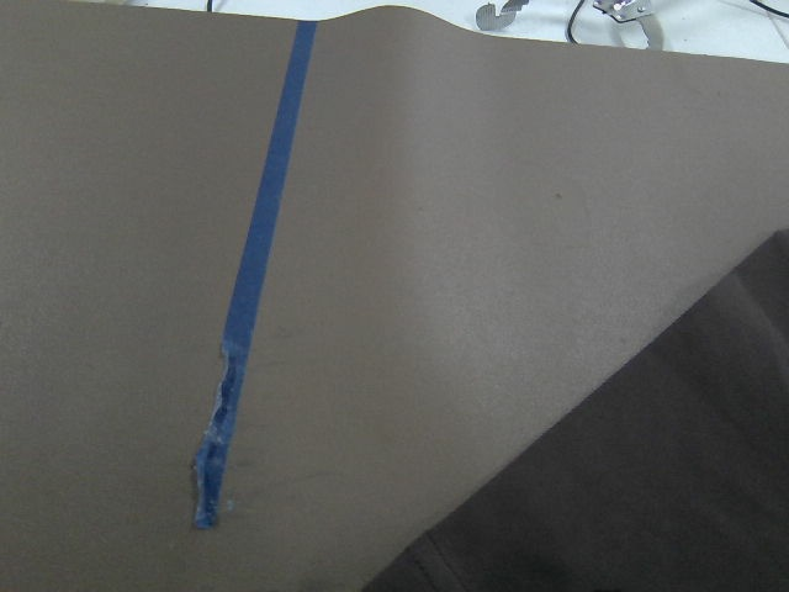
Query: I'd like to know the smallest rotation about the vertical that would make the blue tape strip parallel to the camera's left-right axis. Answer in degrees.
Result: Around 88°.
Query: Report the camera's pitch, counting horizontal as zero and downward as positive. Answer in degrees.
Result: Around 56°.
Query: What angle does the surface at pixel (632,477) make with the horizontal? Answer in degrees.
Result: Around 0°.
